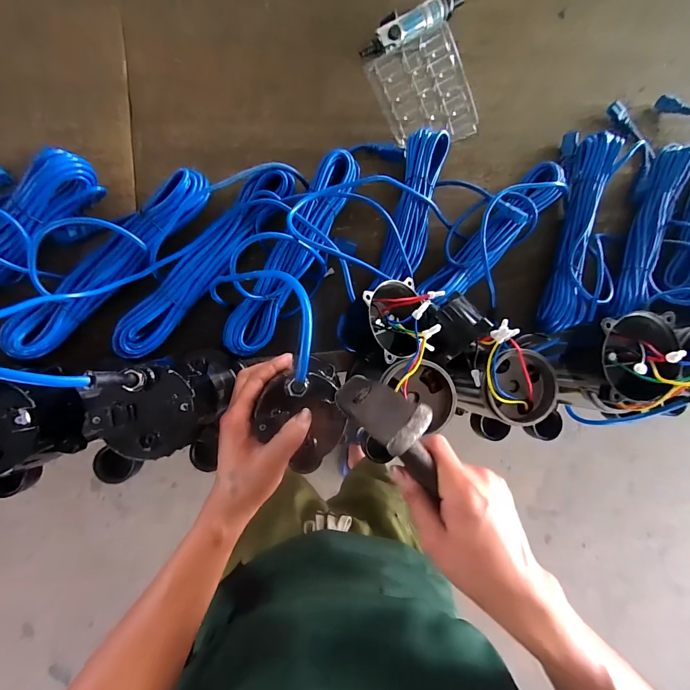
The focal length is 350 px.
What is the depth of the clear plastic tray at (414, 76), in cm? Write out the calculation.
Edge pixels: (415, 38), (461, 140)
Real size ≈ 18.6 cm
Apparent size = √((461 − 415)² + (140 − 38)²) = 112 px
Distance = focal length × real size ÷ apparent size = 350 × 18.6 ÷ 112 = 58.1 cm
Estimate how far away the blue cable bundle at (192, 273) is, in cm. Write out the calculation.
Edge pixels: (291, 167), (119, 355)
Real size ≈ 37.1 cm
Apparent size = √((291 − 119)² + (355 − 167)²) = 255 px
Distance = focal length × real size ÷ apparent size = 350 × 37.1 ÷ 255 = 50.9 cm
